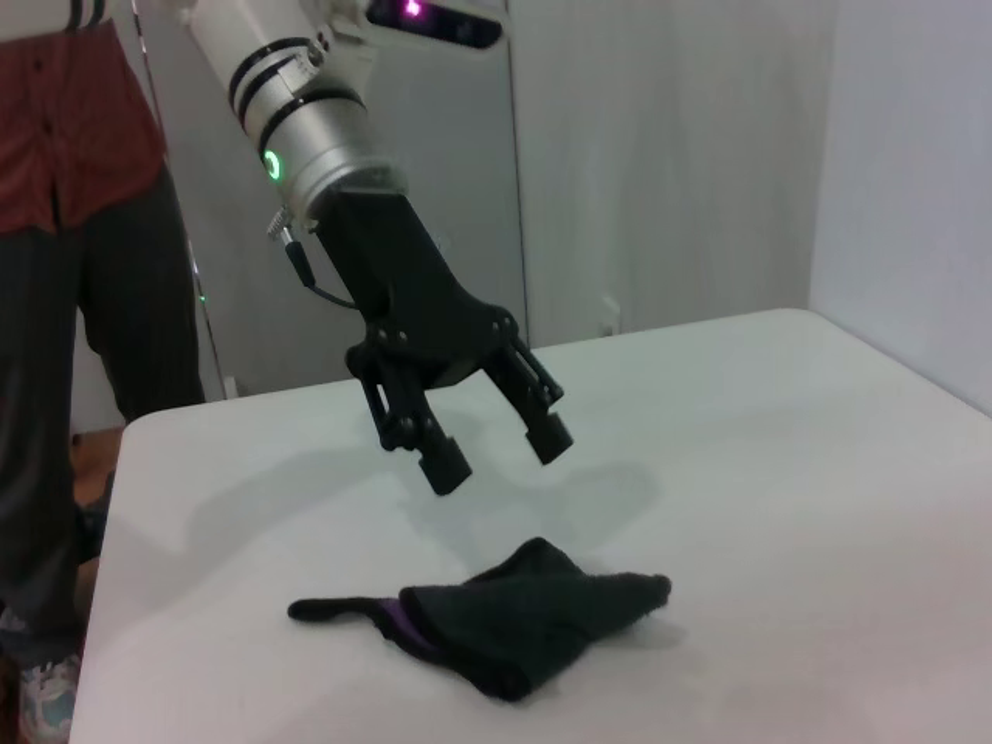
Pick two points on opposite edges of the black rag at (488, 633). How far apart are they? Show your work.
True size: about 6.3 cm
Edges: (474, 578), (506, 700)
Size in pixels = sqrt((506 - 474)^2 + (700 - 578)^2) = 126 px
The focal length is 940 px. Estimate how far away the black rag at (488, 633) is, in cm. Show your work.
Distance = focal length * true size / size in pixels = 940 * 6.3 / 126 = 47.0 cm
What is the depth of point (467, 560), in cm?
53.0
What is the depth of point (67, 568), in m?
1.26
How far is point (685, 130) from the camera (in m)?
1.30
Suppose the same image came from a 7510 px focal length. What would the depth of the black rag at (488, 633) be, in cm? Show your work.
Distance = focal length * true size / size in pixels = 7510 * 6.3 / 126 = 375.5 cm
